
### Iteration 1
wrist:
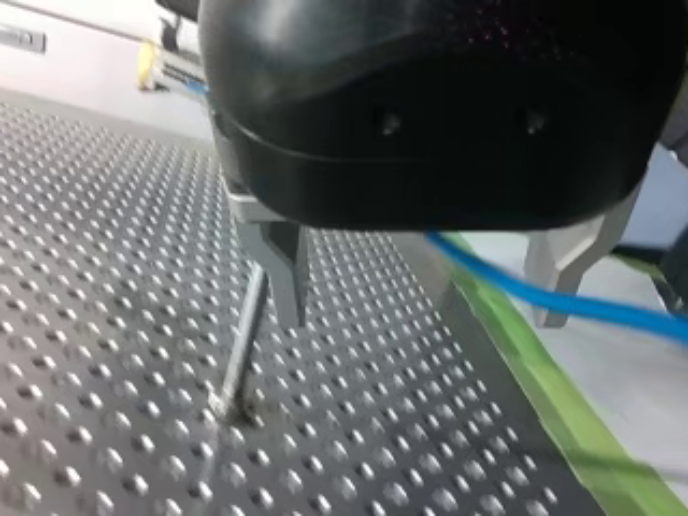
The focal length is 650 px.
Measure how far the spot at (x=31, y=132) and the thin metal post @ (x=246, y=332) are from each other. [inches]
About 14.3 in.

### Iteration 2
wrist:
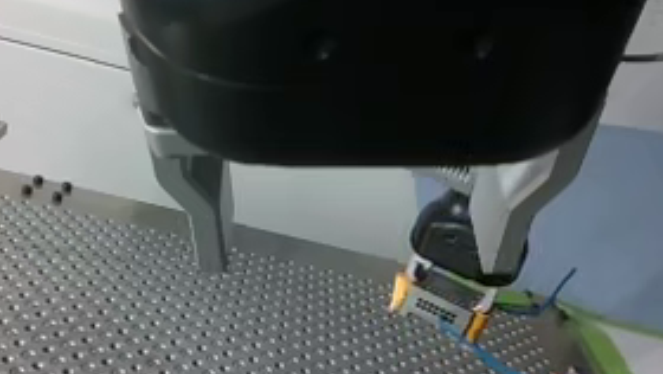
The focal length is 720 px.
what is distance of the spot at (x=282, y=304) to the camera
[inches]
About 24.7 in.

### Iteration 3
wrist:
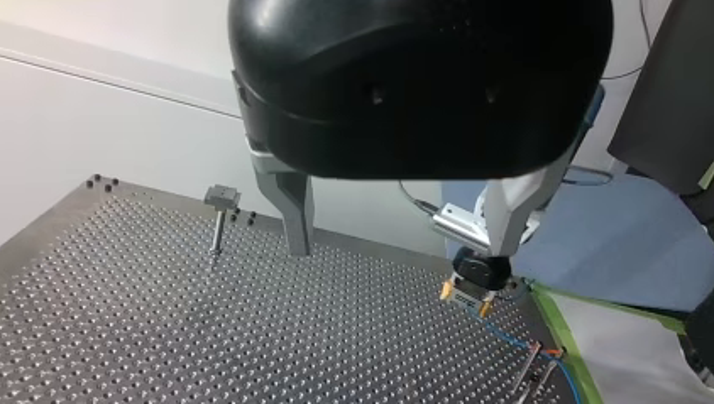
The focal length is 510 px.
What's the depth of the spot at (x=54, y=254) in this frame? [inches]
Looks like 27.0 in.

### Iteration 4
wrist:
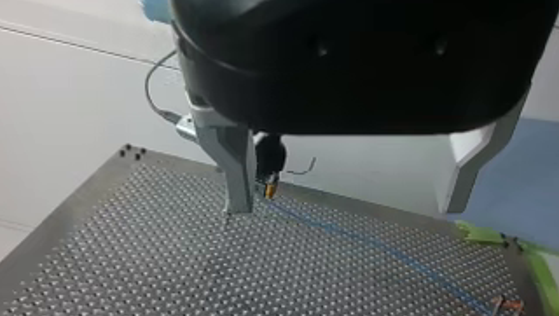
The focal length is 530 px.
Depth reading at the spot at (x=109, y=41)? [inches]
Close to 60.8 in.
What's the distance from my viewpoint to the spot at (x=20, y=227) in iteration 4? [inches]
About 72.6 in from the camera.
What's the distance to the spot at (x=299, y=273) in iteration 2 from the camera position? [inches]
About 27.2 in from the camera.
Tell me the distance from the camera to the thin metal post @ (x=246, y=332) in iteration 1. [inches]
9.7 in.
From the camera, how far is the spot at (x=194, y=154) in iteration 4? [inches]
About 63.8 in from the camera.
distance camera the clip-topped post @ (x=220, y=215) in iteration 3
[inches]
Approximately 30.1 in.
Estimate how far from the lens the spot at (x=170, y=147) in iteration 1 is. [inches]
Close to 23.8 in.
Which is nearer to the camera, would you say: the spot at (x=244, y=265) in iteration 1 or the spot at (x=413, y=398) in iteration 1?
the spot at (x=413, y=398) in iteration 1
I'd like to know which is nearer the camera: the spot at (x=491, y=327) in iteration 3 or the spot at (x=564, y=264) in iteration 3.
That's the spot at (x=491, y=327) in iteration 3.
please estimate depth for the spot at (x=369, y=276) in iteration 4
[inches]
About 33.4 in from the camera.
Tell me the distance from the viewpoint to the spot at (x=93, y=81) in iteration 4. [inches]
61.4 in.
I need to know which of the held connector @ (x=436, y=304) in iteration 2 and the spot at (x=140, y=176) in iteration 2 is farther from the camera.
The spot at (x=140, y=176) in iteration 2 is farther.
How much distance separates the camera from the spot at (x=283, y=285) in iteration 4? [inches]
The camera is 31.1 in from the spot at (x=283, y=285) in iteration 4.
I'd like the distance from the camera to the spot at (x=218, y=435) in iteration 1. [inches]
About 9.5 in.
